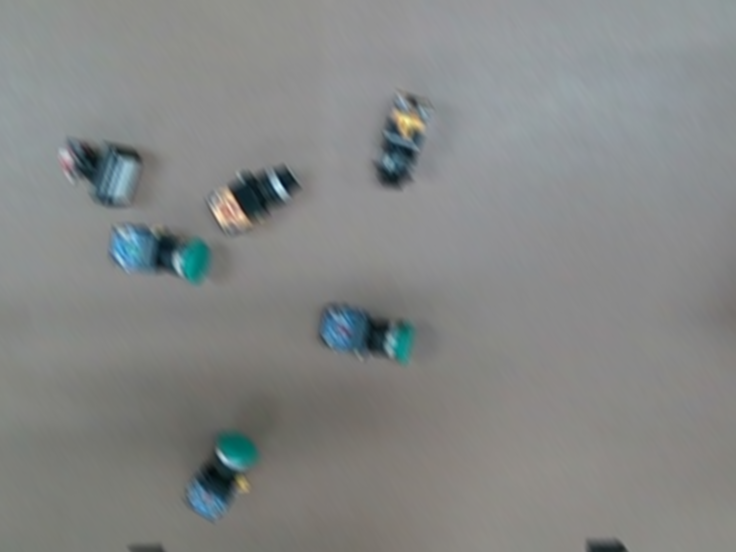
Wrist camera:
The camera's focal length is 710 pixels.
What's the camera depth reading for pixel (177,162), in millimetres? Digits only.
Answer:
659
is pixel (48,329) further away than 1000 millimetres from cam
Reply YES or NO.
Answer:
NO
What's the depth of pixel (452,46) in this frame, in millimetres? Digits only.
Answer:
616
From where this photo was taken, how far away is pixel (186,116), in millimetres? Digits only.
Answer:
652
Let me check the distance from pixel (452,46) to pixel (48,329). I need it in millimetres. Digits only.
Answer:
457
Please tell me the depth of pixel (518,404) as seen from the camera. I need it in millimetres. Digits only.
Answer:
651
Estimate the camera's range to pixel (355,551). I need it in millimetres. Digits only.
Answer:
691
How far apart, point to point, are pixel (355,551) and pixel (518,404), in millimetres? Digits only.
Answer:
218
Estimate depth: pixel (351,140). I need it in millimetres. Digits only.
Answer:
637
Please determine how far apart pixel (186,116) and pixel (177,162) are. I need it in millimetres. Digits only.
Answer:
42
